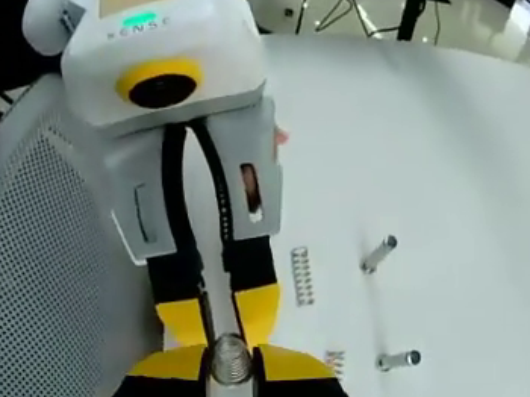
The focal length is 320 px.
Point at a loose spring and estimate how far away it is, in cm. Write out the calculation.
Location: (302, 276)
Endpoints: (299, 247), (306, 305)
Size in pixels = √((306 - 299)² + (305 - 247)²) = 58 px
Real size ≈ 5.3 cm
Distance = focal length × real size / size in pixels = 320 × 5.3 / 58 = 29.2 cm
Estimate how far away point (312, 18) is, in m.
1.94
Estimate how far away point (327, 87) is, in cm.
40.9
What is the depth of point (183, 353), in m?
0.10
